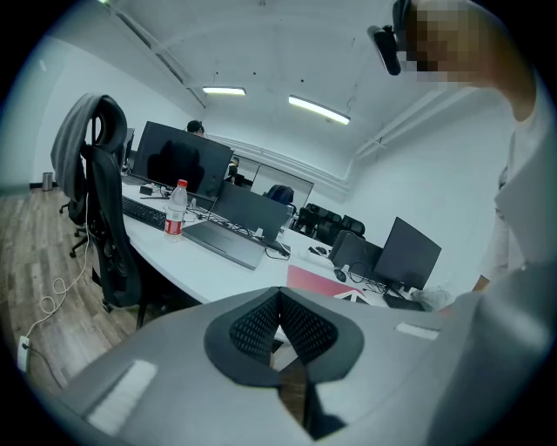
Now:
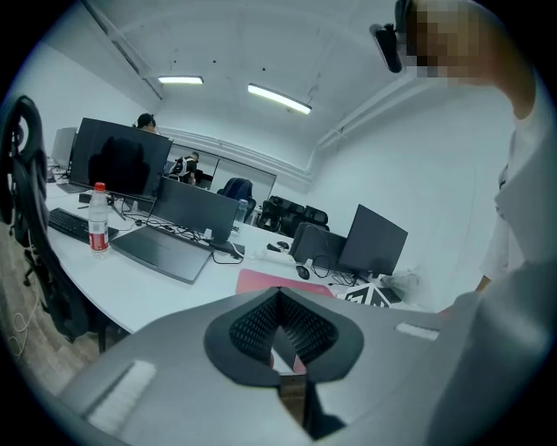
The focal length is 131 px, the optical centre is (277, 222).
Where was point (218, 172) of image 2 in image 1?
[258, 177]
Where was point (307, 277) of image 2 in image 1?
[344, 280]
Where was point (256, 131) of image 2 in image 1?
[295, 140]
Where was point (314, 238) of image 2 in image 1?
[353, 245]
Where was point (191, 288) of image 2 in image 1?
[252, 273]
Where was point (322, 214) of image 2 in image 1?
[359, 224]
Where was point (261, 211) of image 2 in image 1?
[297, 217]
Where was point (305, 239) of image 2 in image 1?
[345, 246]
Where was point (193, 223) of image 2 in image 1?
[246, 222]
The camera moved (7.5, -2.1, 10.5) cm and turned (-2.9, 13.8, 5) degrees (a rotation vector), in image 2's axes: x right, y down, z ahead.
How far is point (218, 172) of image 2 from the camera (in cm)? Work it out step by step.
Same point in image 1: (258, 177)
Lens distortion: small
Corrected for the turn = (258, 177) rotated by (2.9, -13.8, -5) degrees = (219, 169)
Parallax in y = 169 − 172 = -3 px, too small to triangulate
Depth ≈ 351.8 cm
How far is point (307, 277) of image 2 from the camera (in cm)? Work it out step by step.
Same point in image 1: (344, 280)
Lens distortion: too large to triangulate
Depth ≈ 64.6 cm
